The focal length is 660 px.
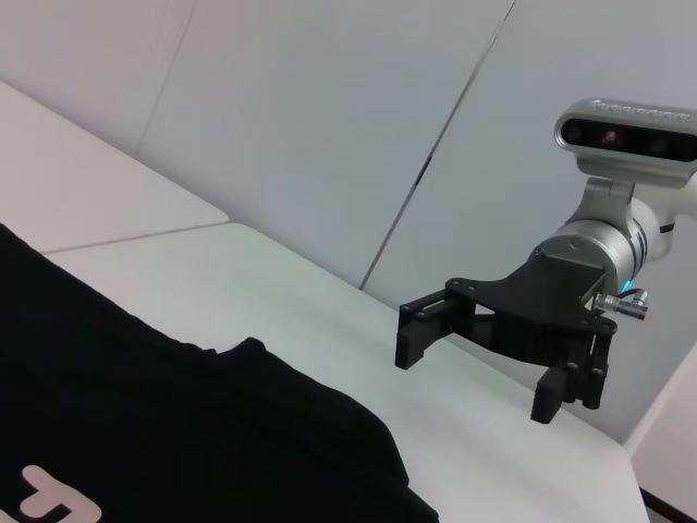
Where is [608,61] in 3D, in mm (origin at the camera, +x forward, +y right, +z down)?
(784, 312, -239)

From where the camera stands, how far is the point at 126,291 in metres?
0.58

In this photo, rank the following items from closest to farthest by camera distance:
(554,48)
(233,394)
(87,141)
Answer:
(233,394), (554,48), (87,141)

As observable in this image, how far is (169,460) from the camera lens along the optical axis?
393 millimetres

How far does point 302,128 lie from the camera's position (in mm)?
903

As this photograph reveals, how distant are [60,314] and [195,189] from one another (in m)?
0.50

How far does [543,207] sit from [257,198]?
1.269 feet

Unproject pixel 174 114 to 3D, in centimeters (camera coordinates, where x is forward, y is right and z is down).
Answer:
(95.0, -23.7, -21.5)

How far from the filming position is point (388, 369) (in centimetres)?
69.2

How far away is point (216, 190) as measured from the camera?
0.95 metres

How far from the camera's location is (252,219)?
3.096ft

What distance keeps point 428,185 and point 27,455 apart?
0.62m

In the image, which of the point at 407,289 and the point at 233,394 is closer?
the point at 233,394

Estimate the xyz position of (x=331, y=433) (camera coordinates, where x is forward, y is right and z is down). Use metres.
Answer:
(0.500, -0.007, 0.126)

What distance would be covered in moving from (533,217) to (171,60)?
21.25 inches

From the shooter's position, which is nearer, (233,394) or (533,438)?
(233,394)

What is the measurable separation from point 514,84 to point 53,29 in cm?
66.3

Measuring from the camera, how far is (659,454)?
237.9 centimetres

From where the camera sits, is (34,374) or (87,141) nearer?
(34,374)

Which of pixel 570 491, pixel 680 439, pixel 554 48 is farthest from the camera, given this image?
pixel 680 439

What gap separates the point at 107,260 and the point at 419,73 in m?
0.46

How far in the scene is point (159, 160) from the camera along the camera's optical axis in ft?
3.18

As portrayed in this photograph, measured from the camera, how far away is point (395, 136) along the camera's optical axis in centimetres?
87.0
